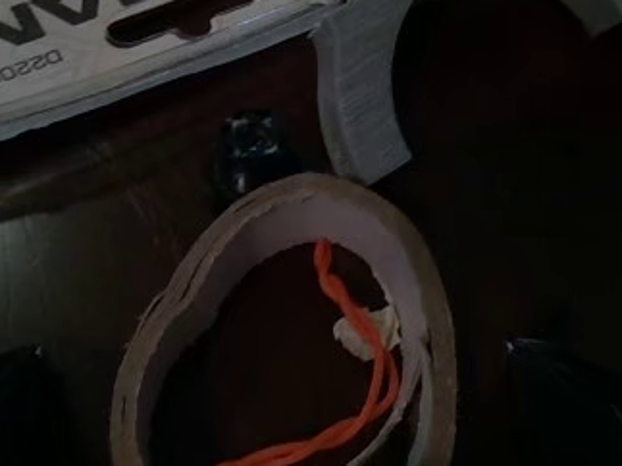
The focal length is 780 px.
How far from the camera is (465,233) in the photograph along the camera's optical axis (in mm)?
122

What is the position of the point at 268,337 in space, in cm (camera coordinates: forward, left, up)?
(11.1, 0.6, -1.5)

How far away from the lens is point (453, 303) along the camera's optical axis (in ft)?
0.385

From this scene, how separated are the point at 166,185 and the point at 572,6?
0.076m

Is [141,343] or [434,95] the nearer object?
[141,343]

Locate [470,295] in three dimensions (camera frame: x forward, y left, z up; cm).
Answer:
(11.8, -2.3, -0.9)

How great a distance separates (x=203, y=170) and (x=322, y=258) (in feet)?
0.085

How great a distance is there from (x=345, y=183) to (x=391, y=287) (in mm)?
16

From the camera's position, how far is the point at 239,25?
0.132 m

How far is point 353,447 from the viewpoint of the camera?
99 millimetres

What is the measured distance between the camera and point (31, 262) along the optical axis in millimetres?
115

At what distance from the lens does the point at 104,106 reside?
12.8 cm

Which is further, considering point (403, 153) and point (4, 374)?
point (403, 153)

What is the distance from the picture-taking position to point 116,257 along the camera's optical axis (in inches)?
4.58

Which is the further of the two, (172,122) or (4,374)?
(172,122)

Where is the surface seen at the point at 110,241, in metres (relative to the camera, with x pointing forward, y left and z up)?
(0.117, 0.031, -0.001)

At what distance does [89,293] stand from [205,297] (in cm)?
2.1

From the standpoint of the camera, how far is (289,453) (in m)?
0.098

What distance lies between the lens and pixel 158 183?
12.2 centimetres

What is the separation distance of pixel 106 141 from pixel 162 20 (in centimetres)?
2.5
